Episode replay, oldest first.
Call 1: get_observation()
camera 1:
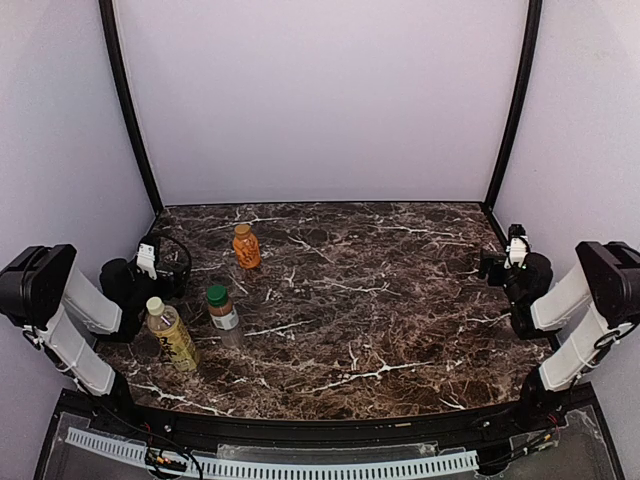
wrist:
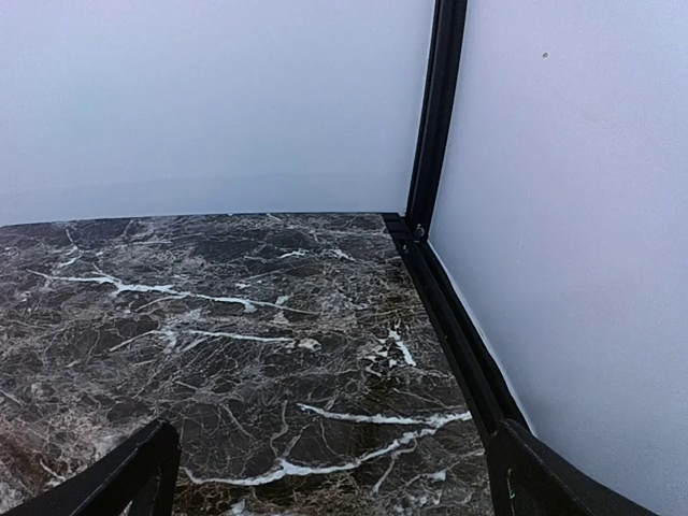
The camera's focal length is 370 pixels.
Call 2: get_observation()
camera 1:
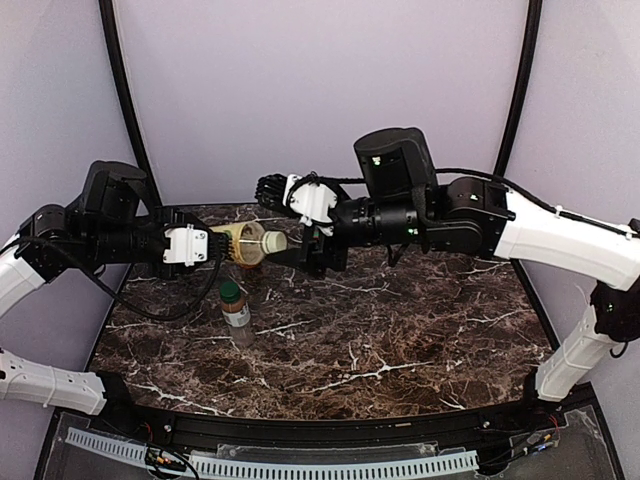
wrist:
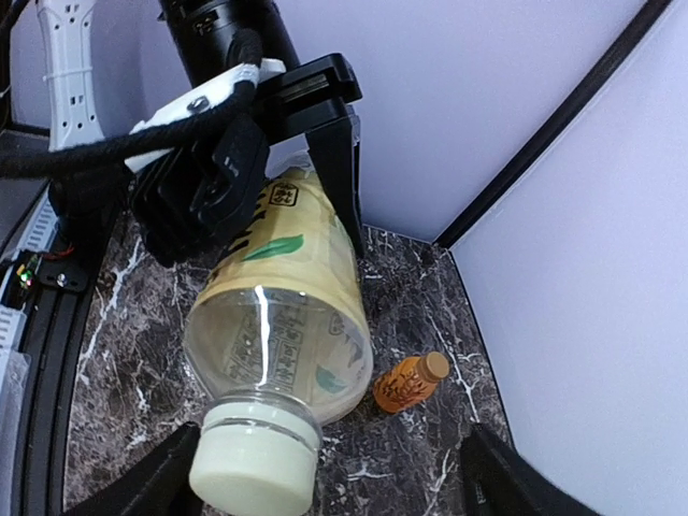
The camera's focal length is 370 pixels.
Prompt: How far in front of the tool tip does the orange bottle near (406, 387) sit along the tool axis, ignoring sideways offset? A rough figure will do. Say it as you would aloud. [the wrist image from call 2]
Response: two hundred eighty-two millimetres

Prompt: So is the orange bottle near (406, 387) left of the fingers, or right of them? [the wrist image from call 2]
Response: right

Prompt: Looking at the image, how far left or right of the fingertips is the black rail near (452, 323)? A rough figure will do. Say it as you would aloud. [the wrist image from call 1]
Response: right by one hundred seven millimetres

